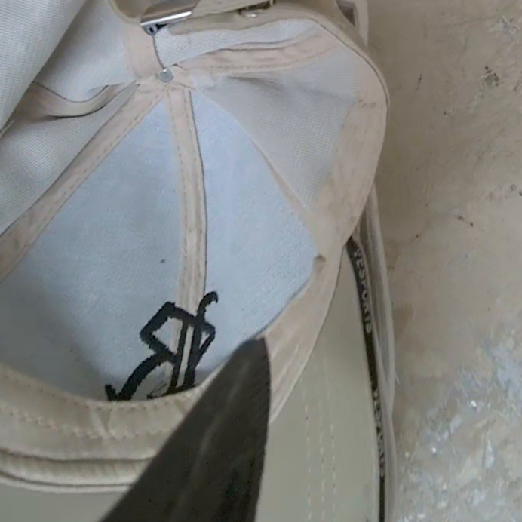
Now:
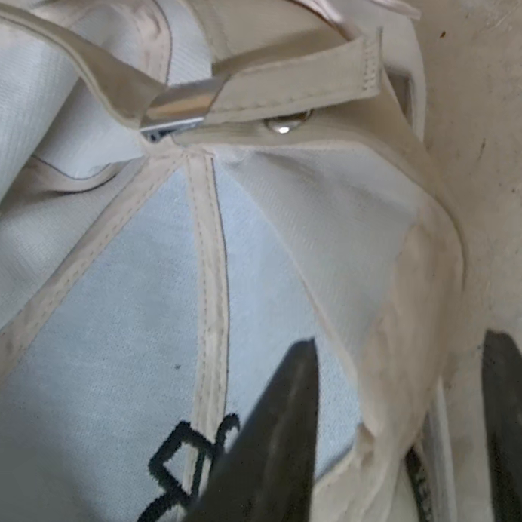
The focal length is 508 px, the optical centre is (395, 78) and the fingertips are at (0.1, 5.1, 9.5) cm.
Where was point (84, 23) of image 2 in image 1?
out of view
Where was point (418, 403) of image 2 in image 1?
[356, 215]
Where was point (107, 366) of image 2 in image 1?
[102, 259]
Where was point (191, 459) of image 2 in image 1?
[177, 328]
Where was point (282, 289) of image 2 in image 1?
[251, 178]
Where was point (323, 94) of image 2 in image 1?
out of view
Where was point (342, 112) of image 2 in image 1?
[297, 0]
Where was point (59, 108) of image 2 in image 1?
[65, 32]
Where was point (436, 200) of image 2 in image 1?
[371, 67]
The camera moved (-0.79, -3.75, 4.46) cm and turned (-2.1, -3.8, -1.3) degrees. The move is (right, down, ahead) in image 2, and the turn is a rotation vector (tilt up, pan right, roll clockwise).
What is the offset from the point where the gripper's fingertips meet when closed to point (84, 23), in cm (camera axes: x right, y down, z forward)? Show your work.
Same point in image 1: out of view, so can't triangulate
Estimated depth ≈ 15.6 cm
Right of the camera = (x - centre x) × depth / focal length = (84 - 395) × 15.6 / 508 = -9.6 cm
Down from the camera = (y - centre y) × depth / focal length = (23 - 78) × 15.6 / 508 = -1.7 cm
From the fingertips = (right, down, depth) - fingertips = (-9.6, -1.7, 15.6) - (0.1, 5.1, 9.5) = (-9.7, -6.8, 6.1) cm
Would closing now pinch that exact spot? no
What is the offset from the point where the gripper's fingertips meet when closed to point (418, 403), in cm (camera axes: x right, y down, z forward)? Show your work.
Same point in image 1: (356, 215)
Lens distortion: small
With the camera's turn undone = (356, 215) rotated by (2.1, 3.8, 1.3) degrees = (387, 194)
Shift in y = 194 - 403 = -209 px
Pixels from centre = 194 - 78 = 116 px
Depth = (focal length × move down - pixels from centre × move ahead) / shift = (508 × (-3.75) - 116 × 4.46) / (-209) = (-1905 - 517.36) / (-209) = -2422.36 / (-209) = 11.6 cm
Right of the camera ≈ 0.5 cm
Down from the camera ≈ 6.9 cm
From the fingertips = (right, down, depth) - fingertips = (0.5, 6.9, 11.6) - (0.1, 5.1, 9.5) = (0.4, 1.8, 2.1) cm
Would closing now pinch that exact spot? no
